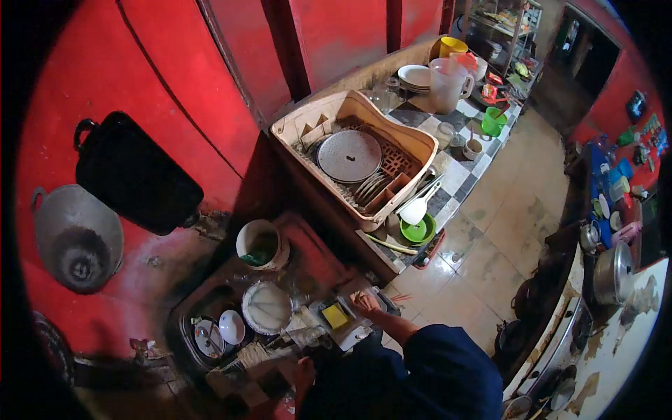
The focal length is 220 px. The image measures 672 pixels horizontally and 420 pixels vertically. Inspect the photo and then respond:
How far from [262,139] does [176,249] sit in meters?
0.58

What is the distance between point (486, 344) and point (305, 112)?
1.75 metres

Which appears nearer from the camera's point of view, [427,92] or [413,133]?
[413,133]

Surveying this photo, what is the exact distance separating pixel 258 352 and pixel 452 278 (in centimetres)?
126.9

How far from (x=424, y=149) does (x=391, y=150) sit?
13.2cm

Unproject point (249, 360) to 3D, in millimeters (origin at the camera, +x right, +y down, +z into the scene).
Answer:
(-395, 652, 653)

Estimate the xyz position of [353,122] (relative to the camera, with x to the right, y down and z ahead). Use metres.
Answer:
(0.032, -0.309, 0.795)

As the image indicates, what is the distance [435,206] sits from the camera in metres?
0.66

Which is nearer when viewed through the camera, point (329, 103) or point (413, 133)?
point (413, 133)

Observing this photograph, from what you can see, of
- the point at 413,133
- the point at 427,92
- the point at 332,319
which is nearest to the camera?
the point at 413,133

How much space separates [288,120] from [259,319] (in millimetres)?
759

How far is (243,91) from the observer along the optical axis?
56.4 cm

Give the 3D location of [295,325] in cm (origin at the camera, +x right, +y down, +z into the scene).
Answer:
(-19.1, 47.6, 72.9)

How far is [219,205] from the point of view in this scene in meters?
0.73

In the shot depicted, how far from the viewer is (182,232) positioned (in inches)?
25.68

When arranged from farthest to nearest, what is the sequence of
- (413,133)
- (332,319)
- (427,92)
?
(427,92) > (332,319) > (413,133)

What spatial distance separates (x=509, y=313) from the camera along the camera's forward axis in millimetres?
1094

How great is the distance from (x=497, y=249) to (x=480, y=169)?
3.627 ft

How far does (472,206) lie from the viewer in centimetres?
141.9

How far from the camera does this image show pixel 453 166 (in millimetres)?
710

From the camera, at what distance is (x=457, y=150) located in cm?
73.2

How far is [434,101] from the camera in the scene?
0.80 meters
